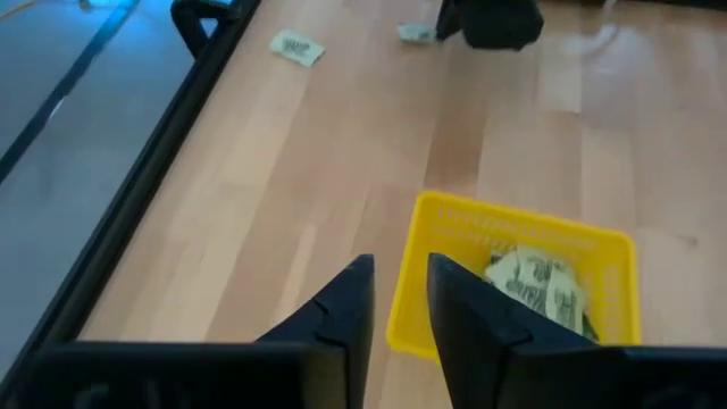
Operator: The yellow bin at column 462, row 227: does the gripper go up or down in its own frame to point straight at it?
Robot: You'd move down.
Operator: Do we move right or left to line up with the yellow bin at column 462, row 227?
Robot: I'd say right.
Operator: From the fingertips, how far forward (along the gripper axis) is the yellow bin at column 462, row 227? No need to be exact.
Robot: 0.17 metres in the pointing direction.
